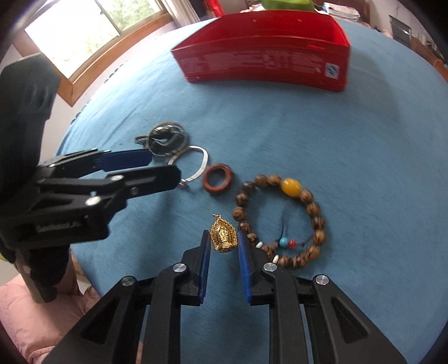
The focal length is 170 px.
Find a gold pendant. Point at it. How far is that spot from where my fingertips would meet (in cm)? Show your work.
Where the fingertips would meet: at (225, 238), depth ≈ 12.9 cm
Gold pendant: at (224, 237), depth ≈ 12.3 cm
Ahead = object depth − fingertip depth = 12.3 − 12.9 = -0.6 cm
Right of the fingertips ≈ -0.1 cm
Down from the fingertips ≈ -0.3 cm
Distance = √(ahead² + right² + down²) = √((-0.6)² + (-0.1)² + (-0.3)²) = 0.7 cm
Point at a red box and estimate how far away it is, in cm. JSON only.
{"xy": [265, 64], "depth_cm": 16.6}
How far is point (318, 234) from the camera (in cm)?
10.7
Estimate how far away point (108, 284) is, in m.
0.15
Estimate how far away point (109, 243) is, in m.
0.17
